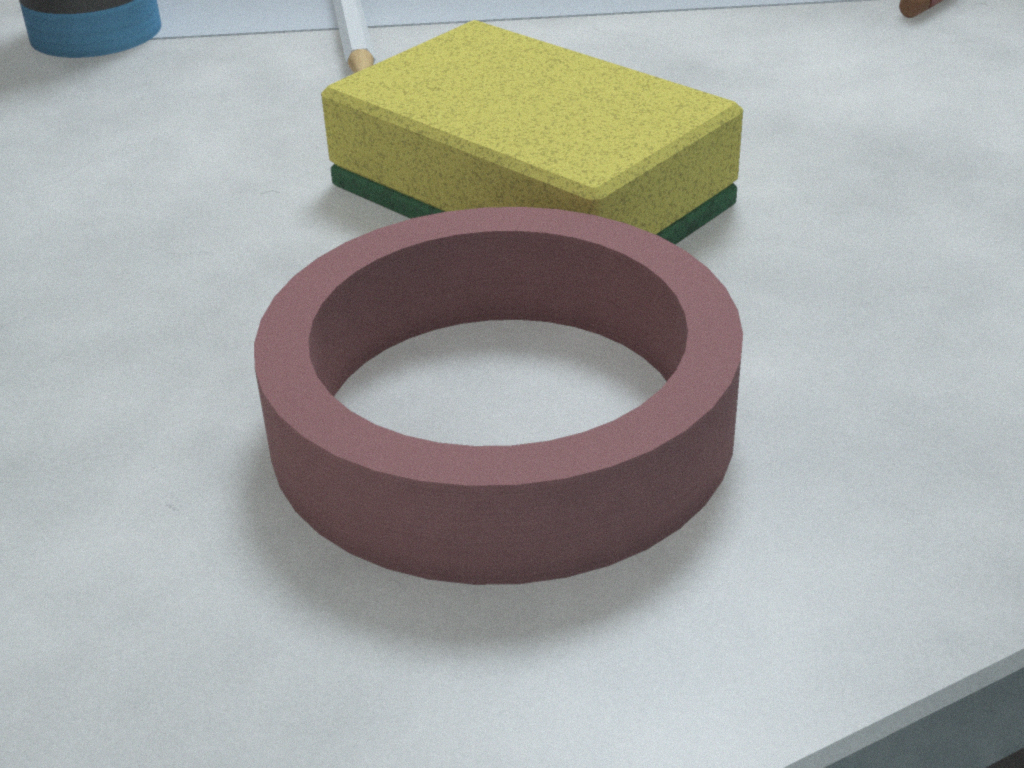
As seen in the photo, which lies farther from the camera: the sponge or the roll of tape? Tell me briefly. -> Looks like the sponge.
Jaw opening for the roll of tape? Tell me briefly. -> Best guess: 0.091 metres.
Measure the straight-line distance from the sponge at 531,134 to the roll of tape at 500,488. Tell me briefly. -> approx 0.124 metres
